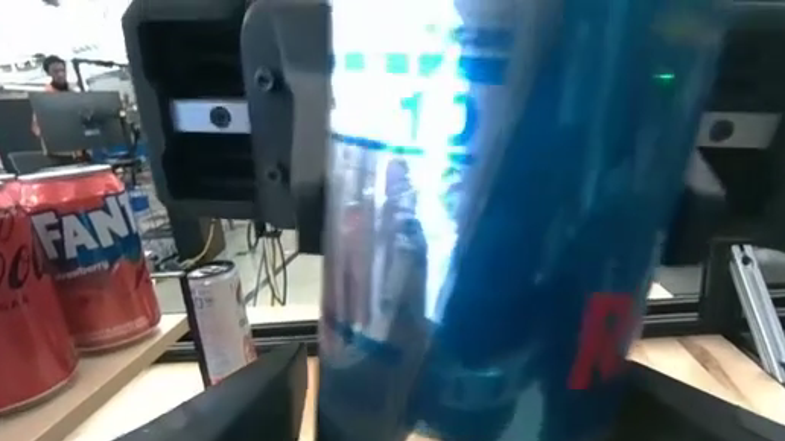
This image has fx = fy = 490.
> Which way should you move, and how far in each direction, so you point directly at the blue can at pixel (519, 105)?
Go 0cm right and 5cm up.
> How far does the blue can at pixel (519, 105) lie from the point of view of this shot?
Roughly 5cm from the viewpoint.
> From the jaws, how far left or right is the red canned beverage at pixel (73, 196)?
Something like 21cm left.
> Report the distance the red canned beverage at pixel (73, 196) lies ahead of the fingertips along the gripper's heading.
21cm in the pointing direction.
